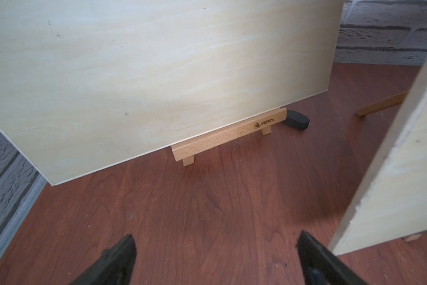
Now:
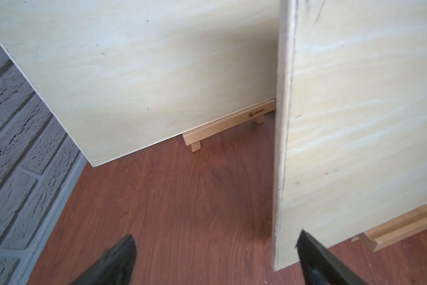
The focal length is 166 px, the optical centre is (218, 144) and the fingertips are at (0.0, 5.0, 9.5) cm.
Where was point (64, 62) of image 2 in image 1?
out of view
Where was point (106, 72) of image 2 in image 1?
[65, 62]
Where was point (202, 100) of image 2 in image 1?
[197, 106]
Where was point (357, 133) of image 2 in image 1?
out of view
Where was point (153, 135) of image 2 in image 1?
[134, 147]
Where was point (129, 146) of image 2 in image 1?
[101, 159]
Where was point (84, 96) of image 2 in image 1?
[33, 94]
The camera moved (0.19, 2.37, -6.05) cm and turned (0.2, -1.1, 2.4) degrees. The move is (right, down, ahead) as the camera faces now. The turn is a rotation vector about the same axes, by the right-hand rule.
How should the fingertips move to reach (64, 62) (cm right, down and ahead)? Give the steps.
Same point in image 1: out of view, so can't triangulate
Depth ≈ 20.5 cm
Right of the camera ≈ -19.0 cm
Down from the camera ≈ -9.5 cm
Offset = (right, down, depth) - fingertips = (-19.0, -9.5, 20.5) - (0.0, 5.0, 9.5) = (-19.0, -14.5, 11.0) cm
Between the fingers? no
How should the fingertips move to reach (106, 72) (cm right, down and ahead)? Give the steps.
Same point in image 1: (65, 62)
Lens distortion: small
Corrected for the turn = (65, 62) rotated by (-0.2, 1.1, -2.4) degrees = (68, 70)
Shift in x = 68 - 106 = -38 px
Pixels from centre = 68 - 218 = -150 px
Depth = (focal length * move right - pixels from centre * move ahead) / shift = (166 * 0.19 - (-150) * (-6.05)) / (-38) = (31.54 - 907.5) / (-38) = -875.96 / (-38) = 23.1 cm
Right of the camera ≈ -15.5 cm
Down from the camera ≈ -9.4 cm
Offset = (right, down, depth) - fingertips = (-15.5, -9.4, 23.1) - (0.0, 5.0, 9.5) = (-15.5, -14.4, 13.6) cm
Between the fingers? no
